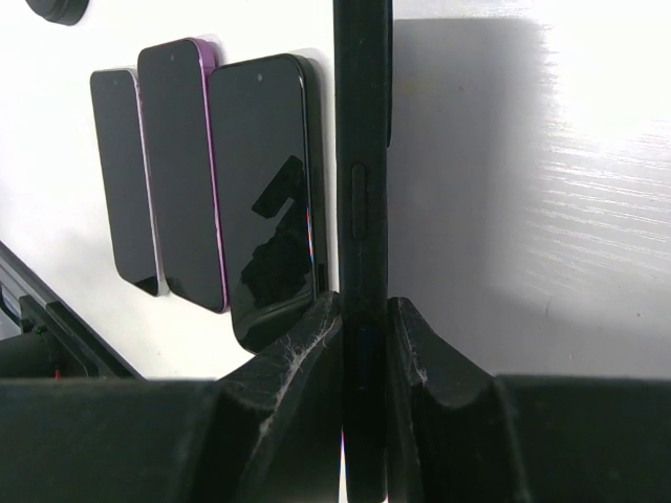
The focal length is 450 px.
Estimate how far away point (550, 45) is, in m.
0.13
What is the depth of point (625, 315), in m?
0.13
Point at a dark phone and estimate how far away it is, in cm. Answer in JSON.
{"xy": [113, 83], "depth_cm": 28.3}
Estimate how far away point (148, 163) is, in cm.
27.5
